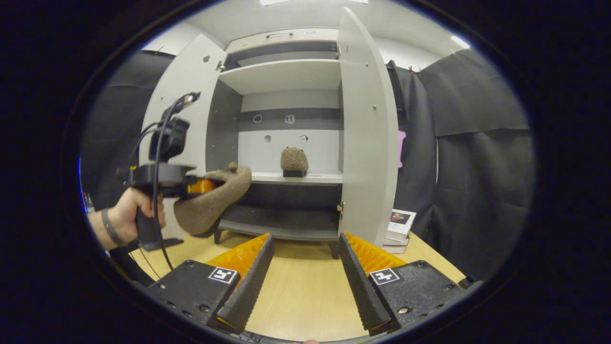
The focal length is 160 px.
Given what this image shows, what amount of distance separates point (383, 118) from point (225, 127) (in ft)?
2.01

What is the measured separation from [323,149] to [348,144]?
0.33 m

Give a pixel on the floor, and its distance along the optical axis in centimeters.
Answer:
(300, 291), 28.6 centimeters

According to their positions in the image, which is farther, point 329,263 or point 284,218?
point 284,218

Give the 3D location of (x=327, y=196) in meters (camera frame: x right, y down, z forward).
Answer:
(0.095, 0.102, 0.661)

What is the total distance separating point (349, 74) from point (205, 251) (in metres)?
0.79

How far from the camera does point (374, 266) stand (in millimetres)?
80

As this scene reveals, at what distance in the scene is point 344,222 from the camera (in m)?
0.35

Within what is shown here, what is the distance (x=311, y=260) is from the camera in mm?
436

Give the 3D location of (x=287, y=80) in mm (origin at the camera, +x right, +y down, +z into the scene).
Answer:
(-79, -459, 529)

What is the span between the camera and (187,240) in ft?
1.47

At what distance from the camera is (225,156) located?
58.5cm

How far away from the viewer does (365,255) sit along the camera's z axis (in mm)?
97

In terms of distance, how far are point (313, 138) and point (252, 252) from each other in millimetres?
626

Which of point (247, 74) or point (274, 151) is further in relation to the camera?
point (274, 151)

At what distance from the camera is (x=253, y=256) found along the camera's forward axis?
0.10 m

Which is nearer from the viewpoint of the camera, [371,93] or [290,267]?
[371,93]

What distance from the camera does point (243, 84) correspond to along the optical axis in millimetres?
522
